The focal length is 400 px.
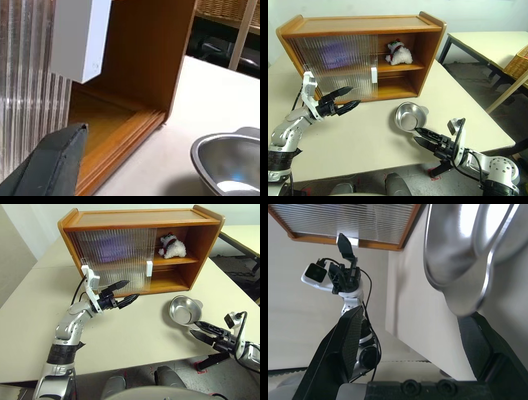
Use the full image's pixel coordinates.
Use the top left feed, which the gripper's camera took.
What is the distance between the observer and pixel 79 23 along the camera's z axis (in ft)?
0.66

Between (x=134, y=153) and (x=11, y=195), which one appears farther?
(x=134, y=153)

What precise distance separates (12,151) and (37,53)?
2.05 inches

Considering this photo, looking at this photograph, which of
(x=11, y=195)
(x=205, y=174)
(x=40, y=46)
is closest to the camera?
(x=11, y=195)

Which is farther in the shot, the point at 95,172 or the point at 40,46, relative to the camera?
the point at 95,172

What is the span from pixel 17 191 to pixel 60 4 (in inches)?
5.53

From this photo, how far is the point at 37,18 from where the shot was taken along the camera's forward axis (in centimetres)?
19.4

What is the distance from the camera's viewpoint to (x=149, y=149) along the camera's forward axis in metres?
0.44

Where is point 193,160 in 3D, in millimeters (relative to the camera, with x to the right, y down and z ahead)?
(57, 56, 348)

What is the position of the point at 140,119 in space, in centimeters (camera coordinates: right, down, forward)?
(1.2, 2.4, 44.7)

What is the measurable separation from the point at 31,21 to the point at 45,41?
1.7 cm

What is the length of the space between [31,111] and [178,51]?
250 millimetres

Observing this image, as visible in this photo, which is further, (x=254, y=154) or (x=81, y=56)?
(x=254, y=154)

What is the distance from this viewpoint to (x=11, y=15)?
17.7 cm

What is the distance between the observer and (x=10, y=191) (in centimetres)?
7.7

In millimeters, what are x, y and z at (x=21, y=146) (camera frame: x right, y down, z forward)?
(-57, 26, 217)

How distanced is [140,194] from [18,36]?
0.723 feet

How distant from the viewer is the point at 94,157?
1.203 ft

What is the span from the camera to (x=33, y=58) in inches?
7.92

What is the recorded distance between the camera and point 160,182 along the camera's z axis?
38.3 cm

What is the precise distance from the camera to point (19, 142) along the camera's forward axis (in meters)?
0.21

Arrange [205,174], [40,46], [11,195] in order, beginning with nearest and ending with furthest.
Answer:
[11,195], [40,46], [205,174]
